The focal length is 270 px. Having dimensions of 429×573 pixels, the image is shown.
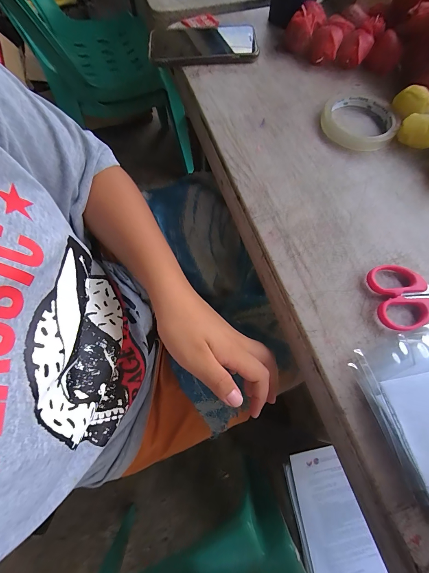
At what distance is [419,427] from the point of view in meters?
0.198

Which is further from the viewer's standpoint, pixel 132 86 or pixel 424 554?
pixel 132 86

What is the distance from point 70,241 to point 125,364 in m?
0.154

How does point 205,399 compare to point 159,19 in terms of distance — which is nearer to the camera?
point 205,399

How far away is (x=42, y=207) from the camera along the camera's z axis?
0.215 meters

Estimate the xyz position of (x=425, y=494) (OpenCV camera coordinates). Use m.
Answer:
(0.144, 0.141, 0.183)

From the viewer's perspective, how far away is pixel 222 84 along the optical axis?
1.223 feet

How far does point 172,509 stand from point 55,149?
3.020 feet

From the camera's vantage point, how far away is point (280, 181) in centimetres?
30.5

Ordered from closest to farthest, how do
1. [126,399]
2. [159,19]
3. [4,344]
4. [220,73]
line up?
1. [4,344]
2. [126,399]
3. [220,73]
4. [159,19]

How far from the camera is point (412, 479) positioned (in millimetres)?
189

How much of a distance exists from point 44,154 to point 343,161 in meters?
0.316

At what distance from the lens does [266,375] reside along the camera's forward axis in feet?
0.804

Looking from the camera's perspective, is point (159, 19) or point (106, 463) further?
point (159, 19)

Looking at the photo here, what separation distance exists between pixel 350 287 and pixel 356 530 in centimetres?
68.6

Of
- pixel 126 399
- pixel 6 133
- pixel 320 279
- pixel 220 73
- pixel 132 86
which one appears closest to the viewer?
pixel 6 133

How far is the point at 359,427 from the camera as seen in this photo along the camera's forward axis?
21.4 cm

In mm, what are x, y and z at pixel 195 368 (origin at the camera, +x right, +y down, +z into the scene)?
(-15, 67, 220)

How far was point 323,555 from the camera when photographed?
589mm

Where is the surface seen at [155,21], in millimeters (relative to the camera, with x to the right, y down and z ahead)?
(-99, -441, 448)

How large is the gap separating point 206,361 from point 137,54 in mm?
1042

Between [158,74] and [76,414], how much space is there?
3.111 ft

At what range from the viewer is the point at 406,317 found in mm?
246
